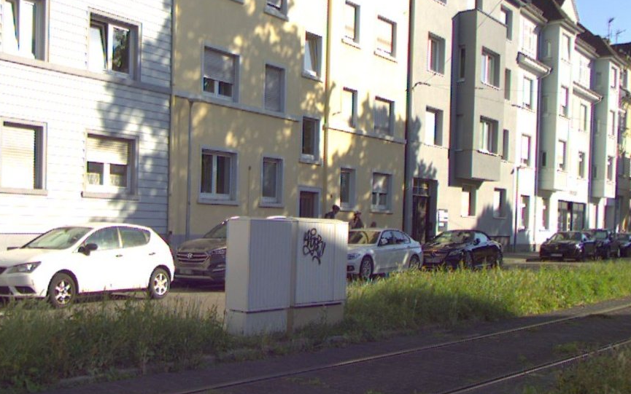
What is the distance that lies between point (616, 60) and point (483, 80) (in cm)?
2458

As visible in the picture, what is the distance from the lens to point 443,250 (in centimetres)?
2548

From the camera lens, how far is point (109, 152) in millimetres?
18231

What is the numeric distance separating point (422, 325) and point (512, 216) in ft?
107

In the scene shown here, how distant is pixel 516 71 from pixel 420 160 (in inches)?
485

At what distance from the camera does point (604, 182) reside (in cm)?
5623

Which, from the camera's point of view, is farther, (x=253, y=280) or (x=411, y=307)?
(x=411, y=307)

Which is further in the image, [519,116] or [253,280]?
[519,116]

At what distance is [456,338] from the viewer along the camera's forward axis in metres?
10.5

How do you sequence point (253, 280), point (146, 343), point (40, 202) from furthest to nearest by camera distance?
point (40, 202), point (253, 280), point (146, 343)

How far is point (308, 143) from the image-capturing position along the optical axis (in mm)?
27693

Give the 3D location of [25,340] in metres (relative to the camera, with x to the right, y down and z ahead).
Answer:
(-2.64, 1.26, 6.23)

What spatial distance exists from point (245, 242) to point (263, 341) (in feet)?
3.79

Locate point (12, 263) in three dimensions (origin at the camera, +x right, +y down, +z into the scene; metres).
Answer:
(-4.91, 1.03, 11.15)

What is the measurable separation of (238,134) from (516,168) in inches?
944

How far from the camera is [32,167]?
639 inches

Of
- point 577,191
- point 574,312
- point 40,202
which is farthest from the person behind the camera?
point 577,191

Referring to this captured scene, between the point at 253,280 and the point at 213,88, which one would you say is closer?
the point at 253,280

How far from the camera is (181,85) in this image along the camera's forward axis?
799 inches

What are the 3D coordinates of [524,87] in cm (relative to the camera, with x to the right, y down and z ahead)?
(1138, -585, 4384)

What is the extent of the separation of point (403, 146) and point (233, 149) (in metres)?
11.1

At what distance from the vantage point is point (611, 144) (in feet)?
184

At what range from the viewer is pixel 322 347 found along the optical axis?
29.3ft
